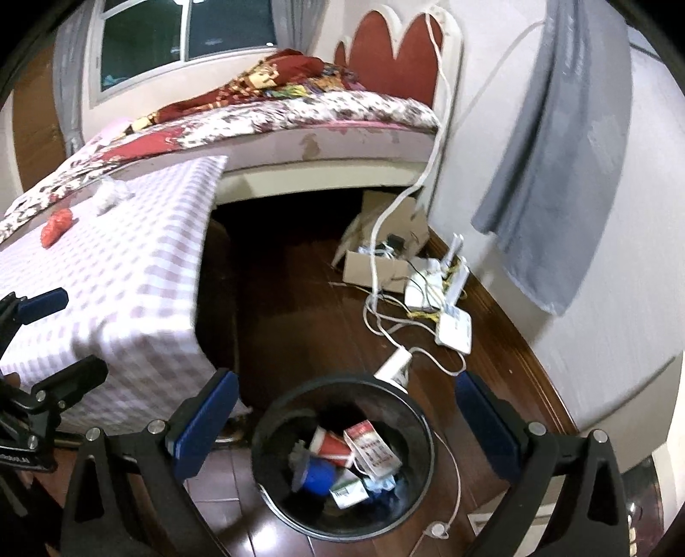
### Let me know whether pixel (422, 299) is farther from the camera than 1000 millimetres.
No

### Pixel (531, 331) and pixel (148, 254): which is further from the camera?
Pixel (531, 331) is the farther one.

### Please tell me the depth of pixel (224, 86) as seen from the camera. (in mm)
Roughly 1148 millimetres from the viewpoint.

